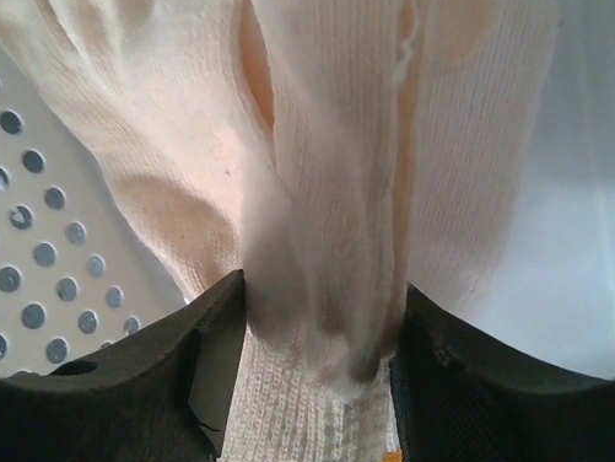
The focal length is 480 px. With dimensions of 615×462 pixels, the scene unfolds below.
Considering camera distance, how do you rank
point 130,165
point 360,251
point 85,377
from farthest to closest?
point 130,165 → point 360,251 → point 85,377

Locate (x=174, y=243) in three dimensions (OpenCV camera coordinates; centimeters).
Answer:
(-4.3, 0.4, 15.9)

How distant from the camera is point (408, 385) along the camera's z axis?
0.11m

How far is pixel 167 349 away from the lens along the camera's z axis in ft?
0.28

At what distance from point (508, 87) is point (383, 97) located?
1.86 inches

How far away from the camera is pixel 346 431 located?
5.13 inches

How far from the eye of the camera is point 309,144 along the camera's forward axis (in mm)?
111

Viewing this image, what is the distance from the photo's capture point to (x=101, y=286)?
189mm

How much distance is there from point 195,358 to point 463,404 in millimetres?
48

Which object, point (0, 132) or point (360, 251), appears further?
point (0, 132)

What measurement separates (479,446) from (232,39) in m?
0.10

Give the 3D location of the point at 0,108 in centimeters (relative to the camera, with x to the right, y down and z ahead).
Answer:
(-10.4, -4.2, 16.4)

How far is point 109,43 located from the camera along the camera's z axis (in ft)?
0.44

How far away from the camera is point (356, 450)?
134 millimetres

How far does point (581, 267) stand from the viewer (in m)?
0.16

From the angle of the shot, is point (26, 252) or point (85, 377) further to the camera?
point (26, 252)

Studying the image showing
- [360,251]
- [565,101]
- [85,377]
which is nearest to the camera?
[85,377]

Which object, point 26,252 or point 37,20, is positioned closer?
point 37,20

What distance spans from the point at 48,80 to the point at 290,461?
0.440 feet

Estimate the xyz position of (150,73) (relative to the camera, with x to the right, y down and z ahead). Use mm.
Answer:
(-42, -42, 129)

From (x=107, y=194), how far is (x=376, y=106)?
0.13 metres

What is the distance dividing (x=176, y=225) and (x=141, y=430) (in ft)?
0.33

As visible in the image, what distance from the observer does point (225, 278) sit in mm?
137
